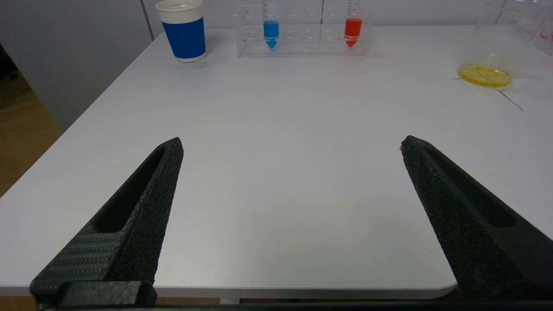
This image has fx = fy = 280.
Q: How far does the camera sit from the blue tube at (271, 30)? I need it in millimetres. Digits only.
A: 494
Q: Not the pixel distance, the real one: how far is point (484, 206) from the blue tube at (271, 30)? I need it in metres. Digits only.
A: 0.479
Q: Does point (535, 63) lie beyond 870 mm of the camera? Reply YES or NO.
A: NO
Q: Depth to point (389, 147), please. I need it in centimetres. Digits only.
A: 31.6
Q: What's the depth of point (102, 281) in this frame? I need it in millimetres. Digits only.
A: 60
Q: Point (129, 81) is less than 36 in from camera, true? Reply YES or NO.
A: YES
